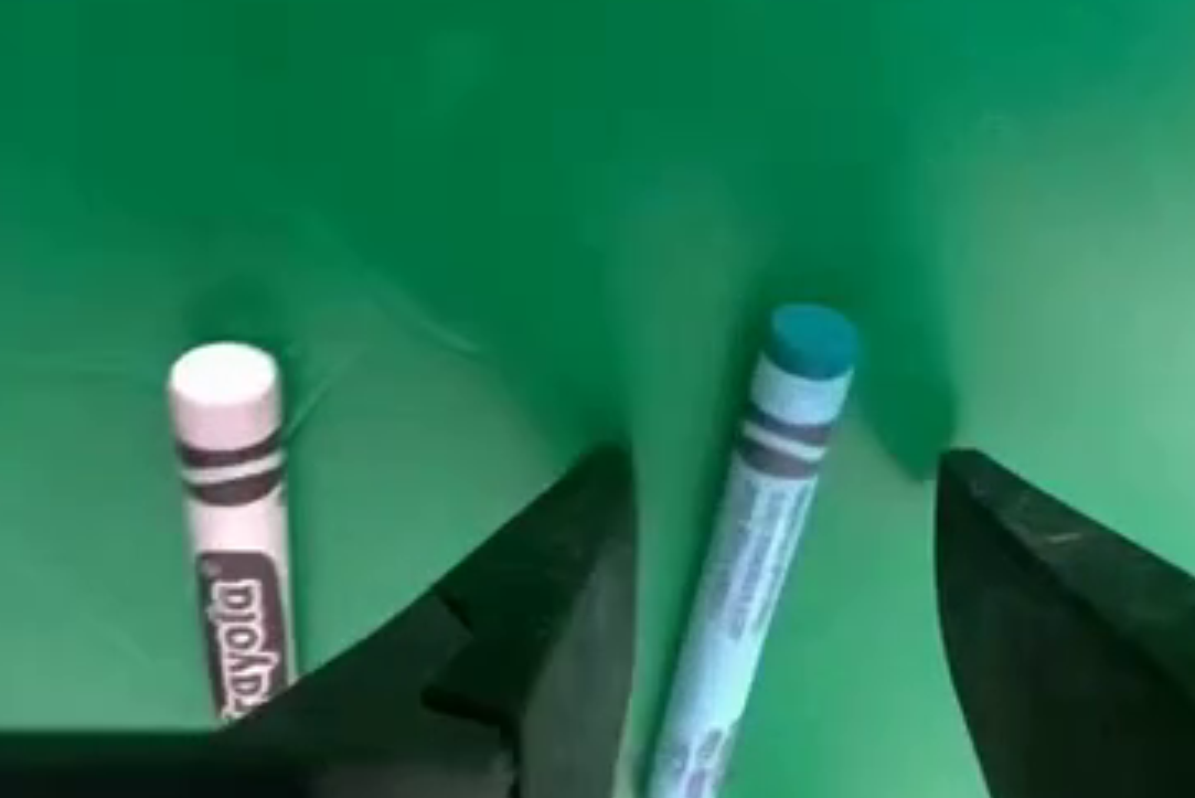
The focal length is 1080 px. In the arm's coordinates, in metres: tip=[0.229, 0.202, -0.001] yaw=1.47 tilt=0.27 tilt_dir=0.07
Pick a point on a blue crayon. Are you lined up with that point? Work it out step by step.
Blue crayon: pixel (746, 551)
Where the gripper would land: (810, 508)
Offset right in the picture: about -0.007 m
Offset up in the picture: about 0.001 m
Picture right, in the arm's axes = (cos(yaw), sin(yaw)) = (cos(1.47), sin(1.47)) = (0.101, 0.995)
Picture up, in the arm's axes = (-sin(yaw), cos(yaw)) = (-0.995, 0.101)
Move = offset right * picture right + offset up * picture up = -0.007 * (0.101, 0.995) + 0.001 * (-0.995, 0.101) = (-0.002, -0.007) m
Target = tip + move = (0.229, 0.202) + (-0.002, -0.007) = (0.227, 0.195) m
Length of the move = sqrt((-0.002)^2 + (-0.007)^2) = 0.007 m
Lined up (within 0.02 m)? 0.007 < 0.02, so yes
